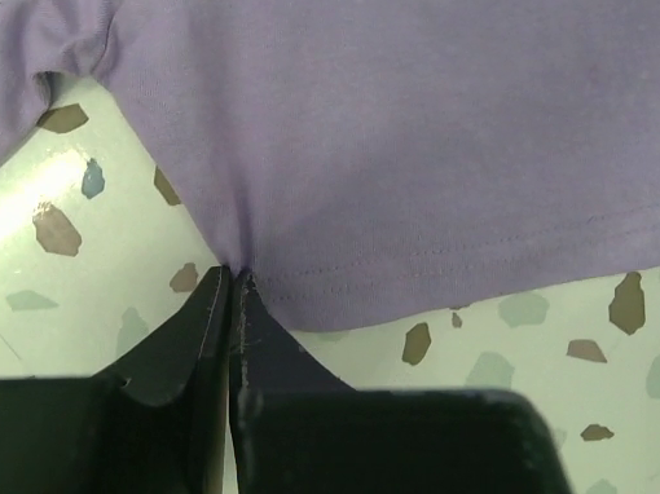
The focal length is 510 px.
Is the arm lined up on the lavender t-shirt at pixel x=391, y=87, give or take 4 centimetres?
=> no
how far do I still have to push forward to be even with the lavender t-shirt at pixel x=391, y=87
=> ~4.0 centimetres
